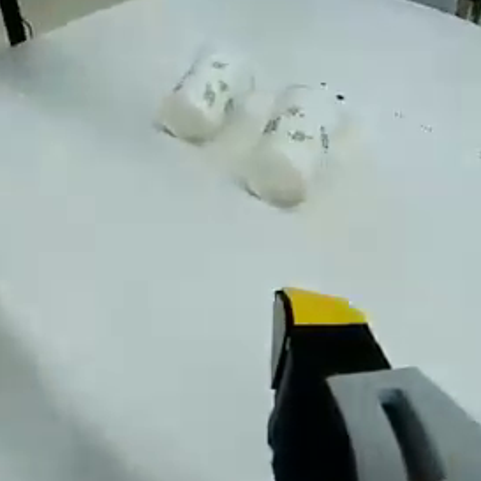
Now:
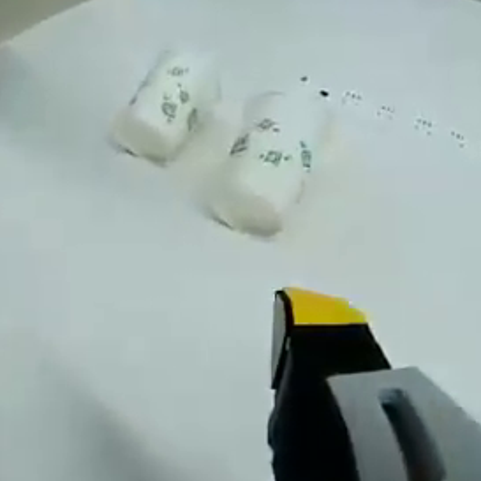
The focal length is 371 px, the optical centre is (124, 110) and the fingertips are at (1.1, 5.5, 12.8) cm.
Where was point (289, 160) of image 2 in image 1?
[311, 140]
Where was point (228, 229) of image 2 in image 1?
[258, 201]
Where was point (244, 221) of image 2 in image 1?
[271, 193]
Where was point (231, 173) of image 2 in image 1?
[263, 149]
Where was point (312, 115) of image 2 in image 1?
[331, 113]
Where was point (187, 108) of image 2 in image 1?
[225, 97]
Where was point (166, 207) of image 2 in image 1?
[202, 181]
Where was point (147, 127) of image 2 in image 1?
[192, 109]
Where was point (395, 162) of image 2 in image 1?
[401, 160]
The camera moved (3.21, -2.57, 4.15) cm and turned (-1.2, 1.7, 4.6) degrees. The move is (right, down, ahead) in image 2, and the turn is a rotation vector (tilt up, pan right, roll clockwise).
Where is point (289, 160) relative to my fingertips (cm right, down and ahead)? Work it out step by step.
Match in image 1: (311, 140)
Lens distortion: large, but it mostly cancels out here
Corrected for the turn = (311, 140) rotated by (1.2, -1.7, -4.6) degrees = (299, 117)
Parallax in y = 117 - 160 = -43 px
Pixels from centre = 117 - 110 = 7 px
Depth = (focal length * move down - pixels from centre * move ahead) / parallax = (371 * (-2.57) - 7 * 4.15) / (-43) = (-953.47 - 29.05) / (-43) = -982.52 / (-43) = 22.8 cm
Right of the camera ≈ 10.9 cm
Down from the camera ≈ 3.3 cm
From the fingertips = (right, down, depth) - fingertips = (10.9, 3.3, 22.8) - (1.1, 5.5, 12.8) = (9.8, -2.2, 10.0) cm
Between the fingers? no
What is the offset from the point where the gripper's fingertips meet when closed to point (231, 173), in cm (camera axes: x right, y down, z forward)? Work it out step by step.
Match in image 1: (263, 149)
Lens distortion: small
Corrected for the turn = (263, 149) rotated by (1.2, -1.7, -4.6) degrees = (253, 130)
Parallax in y = 130 - 173 = -43 px
Pixels from centre = 130 - 110 = 20 px
Depth = (focal length * move down - pixels from centre * move ahead) / parallax = (371 * (-2.57) - 20 * 4.15) / (-43) = (-953.47 - 83) / (-43) = -1036.47 / (-43) = 24.1 cm
Right of the camera ≈ 7.3 cm
Down from the camera ≈ 4.2 cm
From the fingertips = (right, down, depth) - fingertips = (7.3, 4.2, 24.1) - (1.1, 5.5, 12.8) = (6.2, -1.3, 11.3) cm
Between the fingers? no
